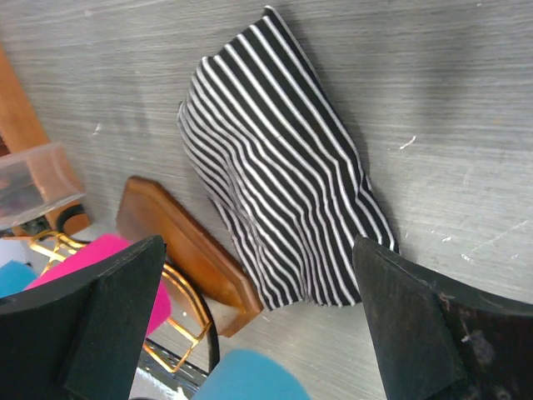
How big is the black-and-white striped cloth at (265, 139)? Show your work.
True size ~ 19.9 cm
Opposite edges: (221, 48), (347, 305)
Apparent size = sqrt((347 - 221)**2 + (305 - 48)**2) = 286 px
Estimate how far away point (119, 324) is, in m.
0.104
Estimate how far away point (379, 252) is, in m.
0.119
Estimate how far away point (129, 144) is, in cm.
36.5
